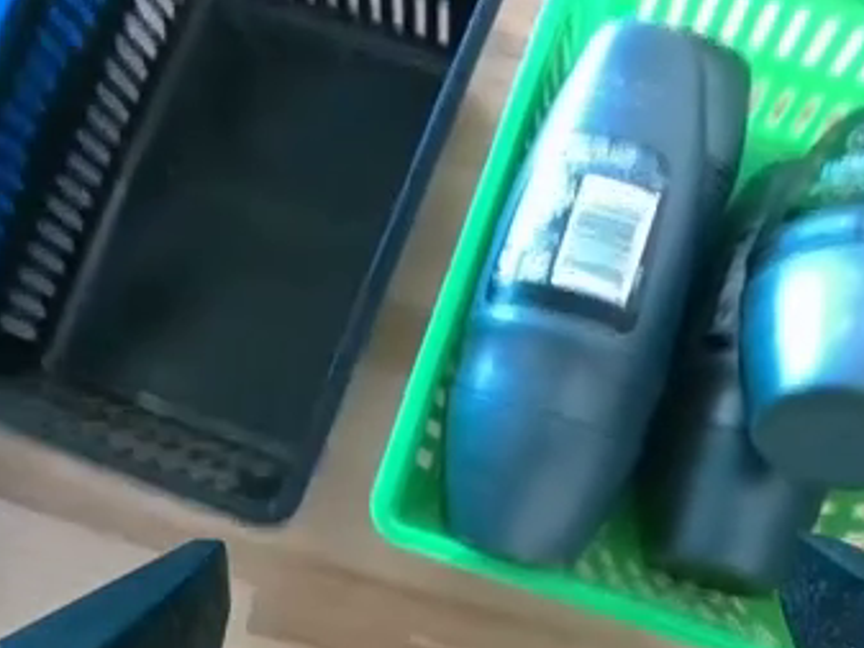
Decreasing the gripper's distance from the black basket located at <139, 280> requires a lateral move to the left.
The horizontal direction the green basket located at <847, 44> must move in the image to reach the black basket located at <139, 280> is left.
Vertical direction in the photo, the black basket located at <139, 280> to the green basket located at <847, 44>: up.
